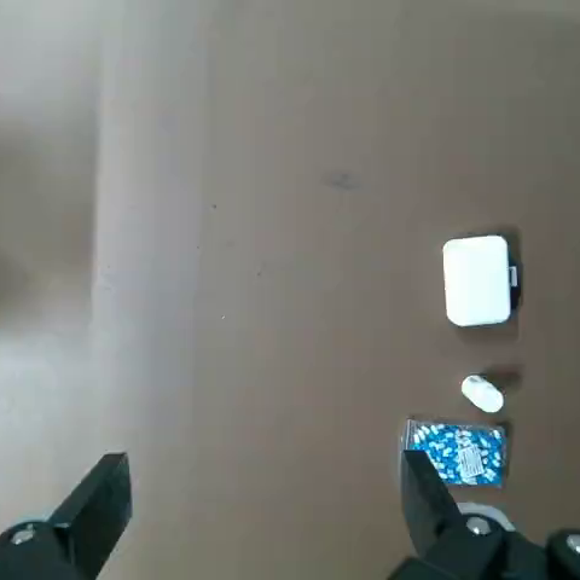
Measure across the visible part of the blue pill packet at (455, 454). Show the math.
Physical size ~ 8.2 cm
Edges: (453, 485), (457, 425)
Size in pixels = sqrt((457 - 453)**2 + (485 - 425)**2) = 60 px
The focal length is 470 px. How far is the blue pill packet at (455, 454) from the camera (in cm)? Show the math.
Distance = focal length * physical size / size in pixels = 470 * 8.2 / 60 = 64.2 cm
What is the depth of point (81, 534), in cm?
10.9
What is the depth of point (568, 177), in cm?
59.6
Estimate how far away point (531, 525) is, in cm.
64.8
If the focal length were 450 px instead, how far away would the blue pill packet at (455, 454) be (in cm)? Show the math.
Distance = focal length * physical size / size in pixels = 450 * 8.2 / 60 = 61.5 cm
